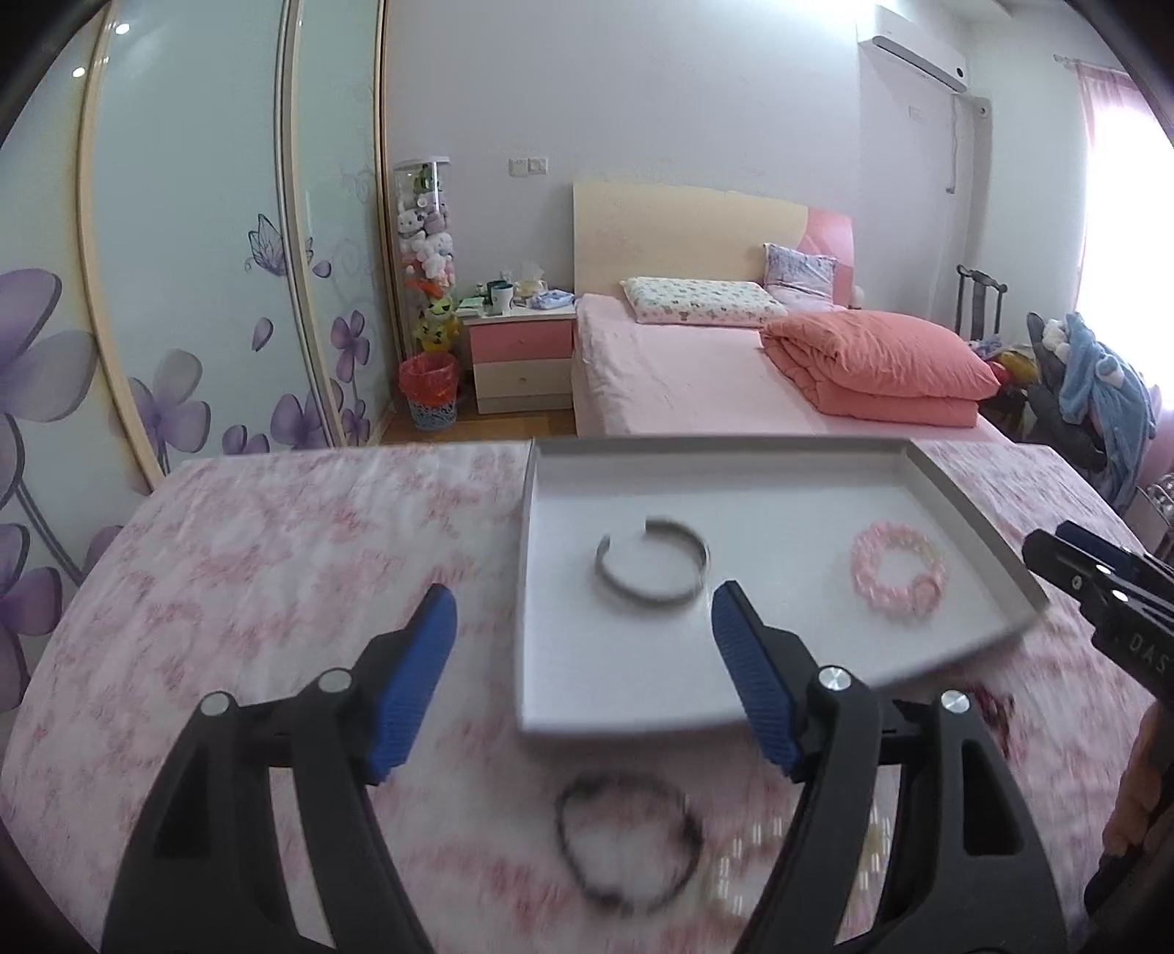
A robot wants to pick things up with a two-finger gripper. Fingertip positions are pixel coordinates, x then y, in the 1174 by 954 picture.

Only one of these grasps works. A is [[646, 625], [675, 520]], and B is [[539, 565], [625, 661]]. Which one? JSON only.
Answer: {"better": "A", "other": "misses"}

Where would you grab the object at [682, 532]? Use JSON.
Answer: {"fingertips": [[578, 554], [725, 575]]}

